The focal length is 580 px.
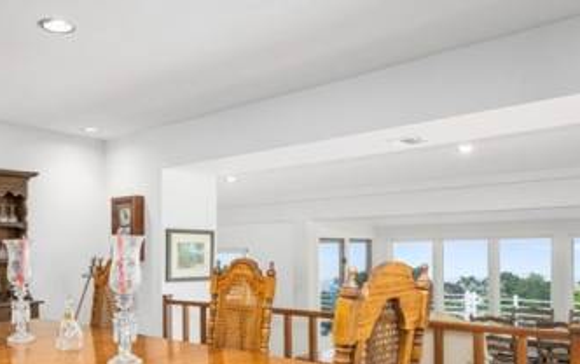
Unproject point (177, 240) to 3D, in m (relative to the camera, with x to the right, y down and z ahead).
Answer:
(-1.10, 0.57, 5.43)

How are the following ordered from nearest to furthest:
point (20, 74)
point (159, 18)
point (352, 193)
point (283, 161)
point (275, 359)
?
point (275, 359), point (159, 18), point (20, 74), point (283, 161), point (352, 193)

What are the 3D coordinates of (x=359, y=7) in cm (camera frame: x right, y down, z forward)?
(31, -83, 302)

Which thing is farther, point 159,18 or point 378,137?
point 378,137

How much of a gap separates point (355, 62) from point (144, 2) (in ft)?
4.86

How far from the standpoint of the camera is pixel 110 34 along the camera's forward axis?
3199mm

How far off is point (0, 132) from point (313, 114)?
3.00 meters

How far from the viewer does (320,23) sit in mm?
3196

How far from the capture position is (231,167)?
5262 mm

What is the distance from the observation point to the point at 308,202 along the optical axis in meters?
9.45

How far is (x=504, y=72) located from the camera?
11.4 ft

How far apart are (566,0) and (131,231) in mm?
3919

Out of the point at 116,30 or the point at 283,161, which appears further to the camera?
the point at 283,161

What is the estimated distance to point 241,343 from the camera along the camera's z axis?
9.40 feet

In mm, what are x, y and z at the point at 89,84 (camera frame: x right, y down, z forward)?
(-1449, -681, 4100)

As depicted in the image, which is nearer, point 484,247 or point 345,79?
point 345,79

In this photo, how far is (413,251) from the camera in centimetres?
1011

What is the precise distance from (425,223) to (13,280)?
765cm

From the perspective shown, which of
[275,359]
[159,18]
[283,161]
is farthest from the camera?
[283,161]

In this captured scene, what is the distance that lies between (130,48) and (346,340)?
2.60 meters

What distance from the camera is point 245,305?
2.88m

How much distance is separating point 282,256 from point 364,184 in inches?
88.0

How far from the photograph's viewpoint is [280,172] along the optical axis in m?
6.87
